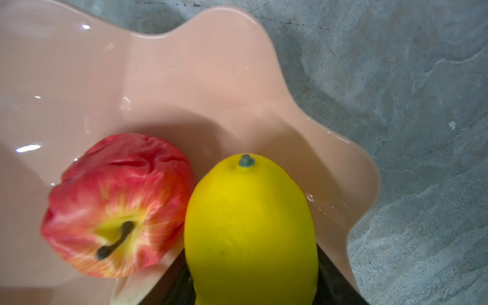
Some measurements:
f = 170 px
The red apple lands on which side, right or left, if the image is flipped side-to-side?
Answer: right
In a horizontally flipped copy of this photo, which side would the red apple be on compared with the yellow lemon, right or left?
Answer: right
